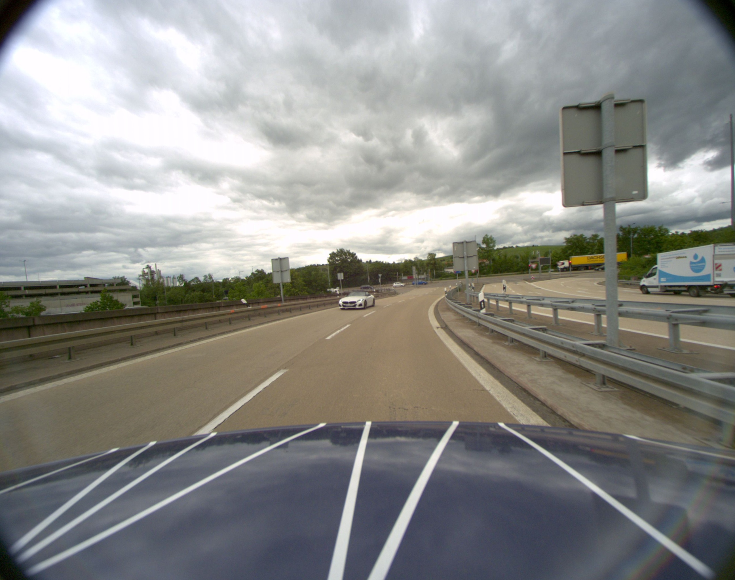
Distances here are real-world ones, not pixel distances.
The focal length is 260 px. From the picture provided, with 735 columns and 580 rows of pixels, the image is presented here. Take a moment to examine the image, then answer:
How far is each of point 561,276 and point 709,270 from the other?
46.2m

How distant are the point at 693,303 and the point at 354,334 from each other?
1711 cm

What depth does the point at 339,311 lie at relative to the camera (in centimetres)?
1781

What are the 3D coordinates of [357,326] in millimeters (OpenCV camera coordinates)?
(-495, 1434, 11097)

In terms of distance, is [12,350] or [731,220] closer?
[12,350]

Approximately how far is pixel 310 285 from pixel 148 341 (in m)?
56.8

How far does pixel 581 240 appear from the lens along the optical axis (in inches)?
2880

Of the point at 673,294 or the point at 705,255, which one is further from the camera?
the point at 673,294

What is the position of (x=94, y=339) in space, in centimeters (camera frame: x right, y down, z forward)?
(-615, 104, 577)

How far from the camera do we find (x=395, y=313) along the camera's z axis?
1614cm

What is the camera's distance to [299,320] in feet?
44.6

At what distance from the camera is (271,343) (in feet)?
26.1

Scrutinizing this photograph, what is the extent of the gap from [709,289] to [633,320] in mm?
17881

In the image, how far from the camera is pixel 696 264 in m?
15.2

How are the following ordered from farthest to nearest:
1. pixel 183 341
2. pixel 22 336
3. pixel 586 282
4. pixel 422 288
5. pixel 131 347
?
1. pixel 422 288
2. pixel 586 282
3. pixel 183 341
4. pixel 131 347
5. pixel 22 336

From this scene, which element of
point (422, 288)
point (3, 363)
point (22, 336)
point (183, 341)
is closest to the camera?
point (3, 363)

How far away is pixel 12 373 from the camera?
5.29 m

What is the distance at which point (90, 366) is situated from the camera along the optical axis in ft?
18.6

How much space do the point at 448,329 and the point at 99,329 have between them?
10.6 meters

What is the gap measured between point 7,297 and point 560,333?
42.3 metres

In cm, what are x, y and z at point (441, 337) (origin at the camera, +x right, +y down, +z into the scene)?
(240, 147, 854)

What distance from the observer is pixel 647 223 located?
68748 mm

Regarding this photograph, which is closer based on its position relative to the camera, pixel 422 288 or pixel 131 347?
pixel 131 347
